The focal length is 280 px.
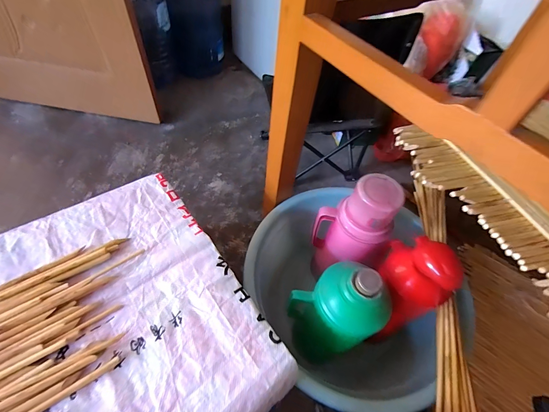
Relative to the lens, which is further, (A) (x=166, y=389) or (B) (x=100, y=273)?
(B) (x=100, y=273)

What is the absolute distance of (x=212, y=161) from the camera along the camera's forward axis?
1008mm

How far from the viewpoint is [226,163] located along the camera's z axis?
3.322 ft

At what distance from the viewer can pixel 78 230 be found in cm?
48.4

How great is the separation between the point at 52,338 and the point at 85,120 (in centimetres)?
95.2

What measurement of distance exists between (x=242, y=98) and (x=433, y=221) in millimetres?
928

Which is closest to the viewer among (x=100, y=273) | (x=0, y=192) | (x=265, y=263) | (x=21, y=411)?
(x=21, y=411)

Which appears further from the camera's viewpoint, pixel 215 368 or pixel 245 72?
pixel 245 72

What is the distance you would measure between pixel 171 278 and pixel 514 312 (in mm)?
778

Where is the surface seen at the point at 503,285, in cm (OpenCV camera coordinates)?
(59.0, 20.5, 71.3)

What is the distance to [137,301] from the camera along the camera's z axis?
42.8cm

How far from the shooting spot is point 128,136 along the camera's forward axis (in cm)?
102.6

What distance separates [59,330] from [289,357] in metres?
0.325

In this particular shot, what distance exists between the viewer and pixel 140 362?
38.4cm

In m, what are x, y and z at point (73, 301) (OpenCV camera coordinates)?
(-0.299, 0.141, 0.411)

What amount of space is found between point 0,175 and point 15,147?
0.094 metres

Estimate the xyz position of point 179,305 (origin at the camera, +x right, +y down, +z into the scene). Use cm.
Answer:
(-14.7, 15.4, 42.8)

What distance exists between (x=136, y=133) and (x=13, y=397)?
88.2 centimetres

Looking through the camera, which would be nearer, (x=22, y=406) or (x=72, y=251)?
(x=22, y=406)

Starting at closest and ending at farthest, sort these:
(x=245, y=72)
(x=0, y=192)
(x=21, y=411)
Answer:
1. (x=21, y=411)
2. (x=0, y=192)
3. (x=245, y=72)

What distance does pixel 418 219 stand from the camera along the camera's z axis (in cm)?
69.4

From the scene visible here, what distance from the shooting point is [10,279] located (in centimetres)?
42.9

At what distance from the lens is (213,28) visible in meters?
1.150
